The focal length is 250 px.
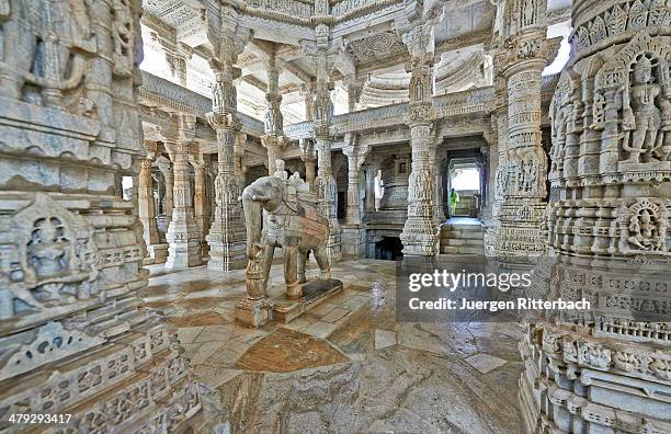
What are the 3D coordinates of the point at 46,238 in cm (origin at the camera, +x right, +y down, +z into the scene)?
(-147, 11, 127)

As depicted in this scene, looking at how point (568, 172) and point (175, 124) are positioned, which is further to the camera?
point (175, 124)

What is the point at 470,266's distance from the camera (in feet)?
23.8

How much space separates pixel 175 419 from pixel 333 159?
45.0 feet

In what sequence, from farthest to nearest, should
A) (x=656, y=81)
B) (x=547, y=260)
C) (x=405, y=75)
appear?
(x=405, y=75) → (x=547, y=260) → (x=656, y=81)

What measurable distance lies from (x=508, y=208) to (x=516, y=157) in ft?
3.04

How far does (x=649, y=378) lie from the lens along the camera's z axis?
150cm

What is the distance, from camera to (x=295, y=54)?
30.5ft

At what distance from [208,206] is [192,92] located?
21.5 feet

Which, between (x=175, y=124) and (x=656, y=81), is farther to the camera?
(x=175, y=124)

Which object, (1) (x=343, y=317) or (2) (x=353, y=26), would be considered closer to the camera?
(1) (x=343, y=317)

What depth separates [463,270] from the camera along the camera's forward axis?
6973 millimetres

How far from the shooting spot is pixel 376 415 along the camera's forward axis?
2.09 meters

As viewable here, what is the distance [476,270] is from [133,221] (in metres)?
7.63

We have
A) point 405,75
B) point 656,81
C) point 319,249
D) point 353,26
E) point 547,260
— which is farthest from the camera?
point 405,75

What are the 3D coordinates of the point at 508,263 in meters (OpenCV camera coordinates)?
(3.06, 0.83, 4.40)

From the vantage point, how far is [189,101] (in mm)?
8336

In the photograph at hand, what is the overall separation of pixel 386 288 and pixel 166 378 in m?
4.62

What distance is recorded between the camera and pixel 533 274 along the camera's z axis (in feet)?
8.95

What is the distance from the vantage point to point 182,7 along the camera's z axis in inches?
341

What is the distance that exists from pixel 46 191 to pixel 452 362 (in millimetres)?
3698

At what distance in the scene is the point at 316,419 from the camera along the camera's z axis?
2.06 metres

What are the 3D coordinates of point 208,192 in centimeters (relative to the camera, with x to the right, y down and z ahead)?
(-701, -137, 1373)
